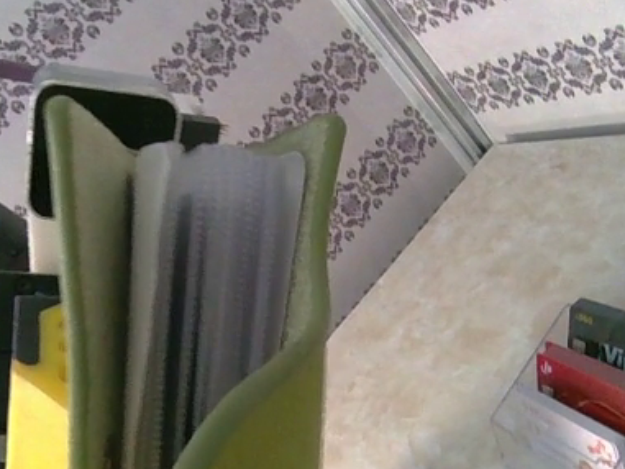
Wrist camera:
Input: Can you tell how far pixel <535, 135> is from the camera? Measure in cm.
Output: I'd say 84.3 cm.
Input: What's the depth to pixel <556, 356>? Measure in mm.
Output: Depth: 448 mm.
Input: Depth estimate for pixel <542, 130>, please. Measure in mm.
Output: About 828 mm.
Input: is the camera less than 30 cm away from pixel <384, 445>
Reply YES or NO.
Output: NO
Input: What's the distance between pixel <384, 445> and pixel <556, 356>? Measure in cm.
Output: ~20.6 cm
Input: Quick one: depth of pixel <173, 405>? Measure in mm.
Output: It's about 87 mm away.
